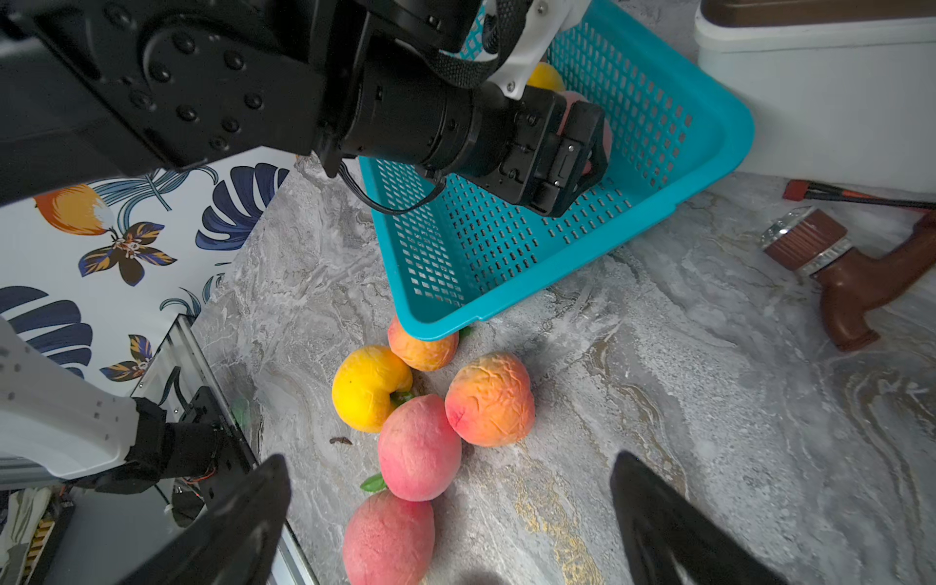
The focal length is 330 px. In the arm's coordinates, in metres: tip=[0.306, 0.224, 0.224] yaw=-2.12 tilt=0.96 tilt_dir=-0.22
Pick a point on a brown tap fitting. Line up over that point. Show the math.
Brown tap fitting: at (807, 242)
Spot straight below the gripper: (563, 455)
Error right in the image ≈ 0.179 m
Error up in the image ≈ 0.121 m
Image right, in the arm's axes = (cos(yaw), sin(yaw)) = (cos(-2.12), sin(-2.12)) = (-0.522, -0.853)
Image up, in the arm's axes = (-sin(yaw), cos(yaw)) = (0.853, -0.522)
Move = error right * image right + error up * image up = 0.179 * (-0.522, -0.853) + 0.121 * (0.853, -0.522) = (0.010, -0.216) m
Goal = tip + move = (0.306, 0.224) + (0.010, -0.216) = (0.316, 0.008) m
Distance to move = sqrt(0.010^2 + (-0.216)^2) = 0.216 m
Lined up already (within 0.02 m)? 0.216 >= 0.02, so no
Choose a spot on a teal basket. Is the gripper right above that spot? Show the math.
Teal basket: at (473, 252)
Spot straight below the gripper: (563, 455)
Error right in the image ≈ -0.074 m
Error up in the image ≈ 0.194 m
Image right, in the arm's axes = (cos(yaw), sin(yaw)) = (cos(-2.12), sin(-2.12)) = (-0.522, -0.853)
Image up, in the arm's axes = (-sin(yaw), cos(yaw)) = (0.853, -0.522)
Move = error right * image right + error up * image up = -0.074 * (-0.522, -0.853) + 0.194 * (0.853, -0.522) = (0.204, -0.038) m
Goal = tip + move = (0.306, 0.224) + (0.204, -0.038) = (0.510, 0.186) m
Distance to move = sqrt(0.204^2 + (-0.038)^2) = 0.208 m
Lined up (within 0.02 m)? 0.208 >= 0.02, so no
